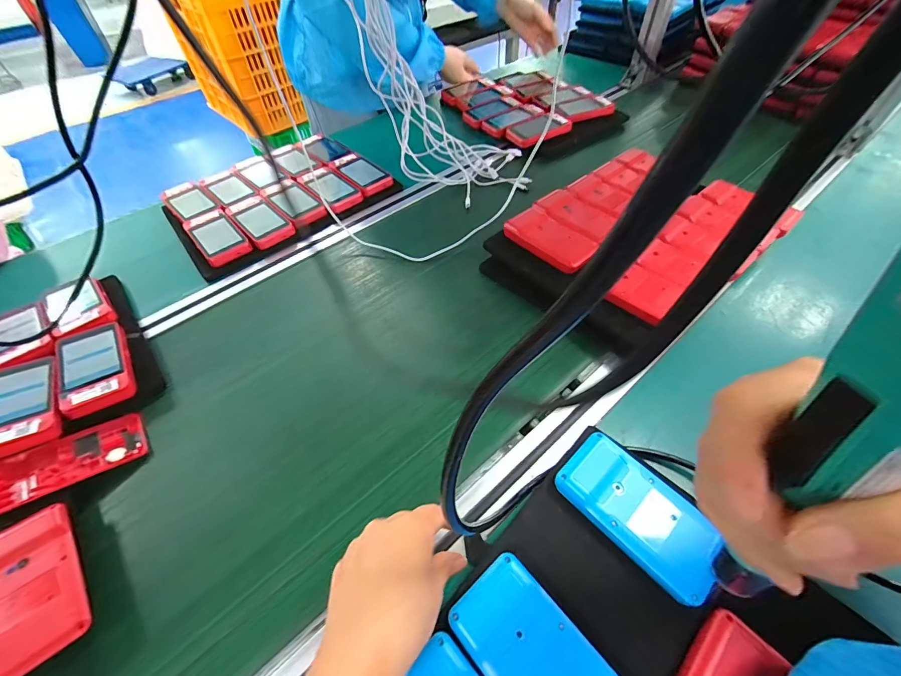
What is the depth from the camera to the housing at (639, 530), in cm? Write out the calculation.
Opposite edges: (569, 456), (714, 590)
True size parallel to the image plane ≈ 15.6 cm
Apparent size = √((714 - 569)² + (590 - 456)²) = 197 px
Focal length ≈ 380 px
Distance from the camera = focal length · true size / apparent size = 380 · 15.6 / 197 = 30.1 cm
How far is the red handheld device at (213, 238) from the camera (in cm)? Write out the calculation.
Opposite edges: (203, 214), (234, 261)
True size parallel to the image plane ≈ 8.5 cm
Apparent size = √((234 - 203)² + (261 - 214)²) = 56 px
Distance from the camera = focal length · true size / apparent size = 380 · 8.5 / 56 = 57.7 cm
